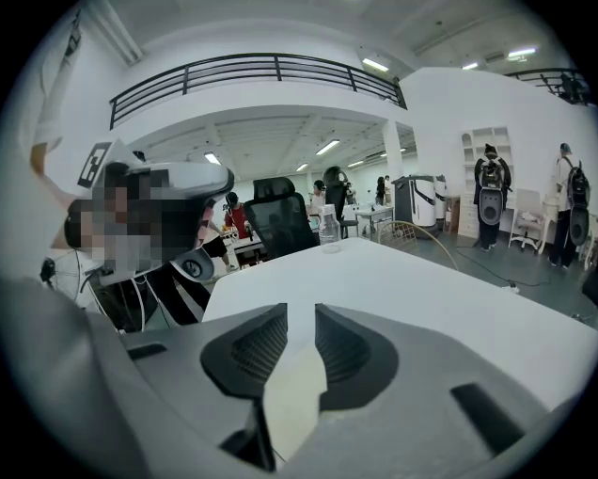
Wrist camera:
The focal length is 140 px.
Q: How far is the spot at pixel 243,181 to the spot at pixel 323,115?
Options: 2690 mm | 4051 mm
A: 4051 mm
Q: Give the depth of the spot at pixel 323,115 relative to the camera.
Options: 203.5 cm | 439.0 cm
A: 203.5 cm
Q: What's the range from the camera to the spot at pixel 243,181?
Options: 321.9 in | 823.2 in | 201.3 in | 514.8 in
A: 201.3 in
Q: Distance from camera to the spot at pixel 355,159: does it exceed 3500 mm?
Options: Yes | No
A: Yes
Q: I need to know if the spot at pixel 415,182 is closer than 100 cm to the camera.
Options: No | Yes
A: No
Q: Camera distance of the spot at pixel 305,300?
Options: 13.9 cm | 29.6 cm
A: 29.6 cm
